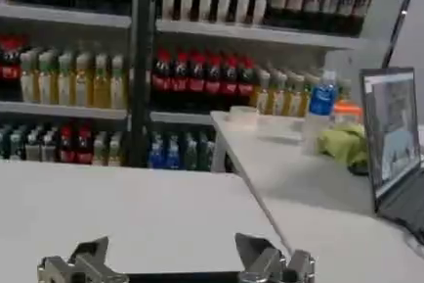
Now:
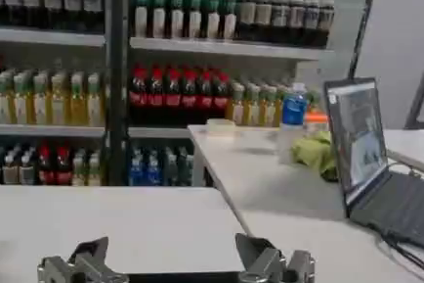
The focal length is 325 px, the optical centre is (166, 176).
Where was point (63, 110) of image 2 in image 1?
[86, 91]
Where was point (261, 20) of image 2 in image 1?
[292, 4]
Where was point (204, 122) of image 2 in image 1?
[227, 109]
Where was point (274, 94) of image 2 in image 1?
[301, 83]
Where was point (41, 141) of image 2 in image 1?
[63, 121]
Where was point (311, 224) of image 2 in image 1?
[336, 217]
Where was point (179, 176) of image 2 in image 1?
[198, 163]
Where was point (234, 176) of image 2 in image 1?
[258, 164]
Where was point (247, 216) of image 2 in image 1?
[270, 206]
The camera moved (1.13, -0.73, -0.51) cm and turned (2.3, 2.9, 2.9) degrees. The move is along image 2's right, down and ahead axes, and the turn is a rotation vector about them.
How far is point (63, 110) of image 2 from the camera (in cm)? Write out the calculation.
In image 1: (86, 91)
Lens distortion: small
With the camera's turn undone = (86, 91) rotated by (-2.3, -2.9, -2.9) degrees = (65, 108)
Parallax in x = 65 − 63 = 2 px, too small to triangulate
Depth by eye ≈ 134.8 cm
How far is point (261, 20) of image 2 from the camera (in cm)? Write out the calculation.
In image 1: (292, 4)
Lens distortion: small
With the camera's turn undone = (292, 4) rotated by (-2.3, -2.9, -2.9) degrees = (263, 18)
Parallax in x = 263 − 261 = 2 px, too small to triangulate
Depth by eye ≈ 134.8 cm
